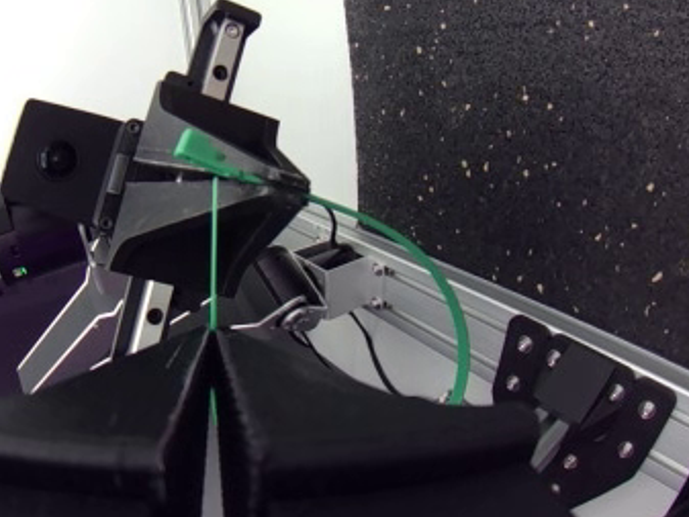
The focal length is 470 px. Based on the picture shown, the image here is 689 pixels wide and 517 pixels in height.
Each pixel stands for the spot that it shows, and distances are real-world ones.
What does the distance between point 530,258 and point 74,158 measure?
33.4cm

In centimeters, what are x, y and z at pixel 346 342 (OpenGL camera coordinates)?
(0.6, -11.5, -63.6)

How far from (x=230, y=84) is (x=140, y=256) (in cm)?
8.0

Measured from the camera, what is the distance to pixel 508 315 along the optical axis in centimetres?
36.8

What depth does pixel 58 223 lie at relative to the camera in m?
0.21

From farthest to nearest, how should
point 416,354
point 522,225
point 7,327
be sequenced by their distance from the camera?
1. point 7,327
2. point 416,354
3. point 522,225

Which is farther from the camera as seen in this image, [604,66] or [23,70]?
[23,70]

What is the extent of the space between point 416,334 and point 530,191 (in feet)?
0.62

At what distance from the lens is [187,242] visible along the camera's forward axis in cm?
15.0

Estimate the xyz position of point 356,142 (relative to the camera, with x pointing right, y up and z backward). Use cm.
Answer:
(1.6, 12.3, -48.7)

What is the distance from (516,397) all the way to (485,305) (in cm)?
8.4

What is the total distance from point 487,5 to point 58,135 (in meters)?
0.31

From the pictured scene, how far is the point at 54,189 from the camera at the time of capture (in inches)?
6.24

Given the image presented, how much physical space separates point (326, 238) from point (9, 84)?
0.52 metres

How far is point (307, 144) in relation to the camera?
574 millimetres

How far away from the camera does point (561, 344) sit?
0.32 m

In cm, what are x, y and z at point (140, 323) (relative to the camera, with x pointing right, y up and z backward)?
(-7.7, -2.7, -16.5)

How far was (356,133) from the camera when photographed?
18.98 inches

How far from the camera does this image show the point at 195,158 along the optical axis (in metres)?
0.09

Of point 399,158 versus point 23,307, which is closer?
point 399,158

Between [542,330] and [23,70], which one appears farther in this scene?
[23,70]

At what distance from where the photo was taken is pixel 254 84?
0.63m

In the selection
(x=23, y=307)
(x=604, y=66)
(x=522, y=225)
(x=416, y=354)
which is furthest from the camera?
(x=23, y=307)
